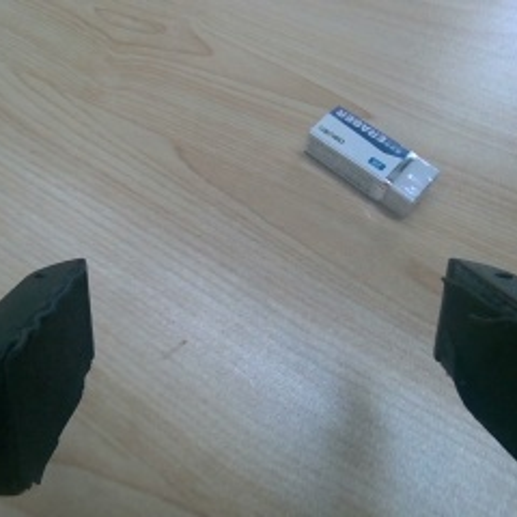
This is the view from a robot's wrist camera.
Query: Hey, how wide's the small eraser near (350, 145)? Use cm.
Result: About 1.9 cm.
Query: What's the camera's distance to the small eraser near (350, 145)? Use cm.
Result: Roughly 15.9 cm from the viewpoint.
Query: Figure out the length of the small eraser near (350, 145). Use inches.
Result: Probably 1.7 in.
